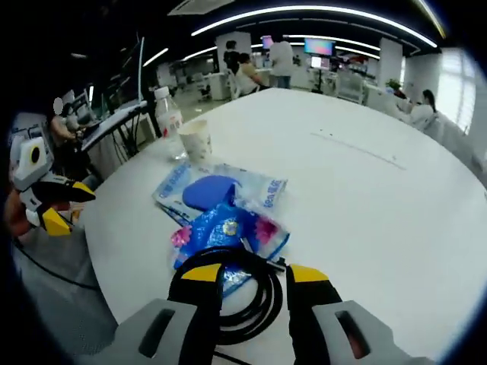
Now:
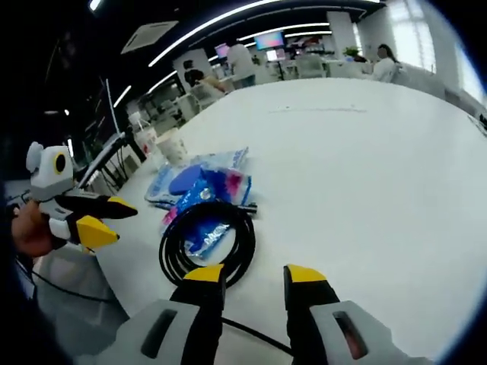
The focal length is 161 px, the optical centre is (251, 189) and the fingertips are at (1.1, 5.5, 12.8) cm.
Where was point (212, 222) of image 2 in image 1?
[233, 267]
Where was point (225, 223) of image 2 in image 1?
[247, 272]
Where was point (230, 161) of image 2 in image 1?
[264, 192]
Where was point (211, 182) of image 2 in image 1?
[240, 221]
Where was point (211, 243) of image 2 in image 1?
[228, 288]
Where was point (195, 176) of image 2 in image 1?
[220, 196]
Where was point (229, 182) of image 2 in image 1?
[261, 225]
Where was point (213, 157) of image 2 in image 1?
[243, 174]
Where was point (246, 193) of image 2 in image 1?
[279, 247]
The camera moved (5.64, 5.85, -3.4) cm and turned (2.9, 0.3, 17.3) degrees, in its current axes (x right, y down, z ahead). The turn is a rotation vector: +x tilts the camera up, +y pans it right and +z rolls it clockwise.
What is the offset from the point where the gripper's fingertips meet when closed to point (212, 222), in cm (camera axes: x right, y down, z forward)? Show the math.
In image 1: (233, 267)
Lens distortion: too large to triangulate
Estimated depth ≈ 19.8 cm
Right of the camera ≈ -4.9 cm
Down from the camera ≈ 4.2 cm
Offset = (right, down, depth) − fingertips = (-4.9, 4.2, 19.8) − (1.1, 5.5, 12.8) = (-6.0, -1.3, 7.0) cm
Would closing now pinch that exact spot? no
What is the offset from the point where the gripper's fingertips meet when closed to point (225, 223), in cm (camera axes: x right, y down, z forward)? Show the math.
In image 1: (247, 272)
Lens distortion: too large to triangulate
Estimated depth ≈ 19.7 cm
Right of the camera = (x − centre x) × depth / focal length = (225 − 251) × 19.7 / 161 = -3.2 cm
Down from the camera = (y − centre y) × depth / focal length = (223 − 189) × 19.7 / 161 = 4.2 cm
Offset = (right, down, depth) − fingertips = (-3.2, 4.2, 19.7) − (1.1, 5.5, 12.8) = (-4.3, -1.3, 6.9) cm
Would closing now pinch that exact spot? no
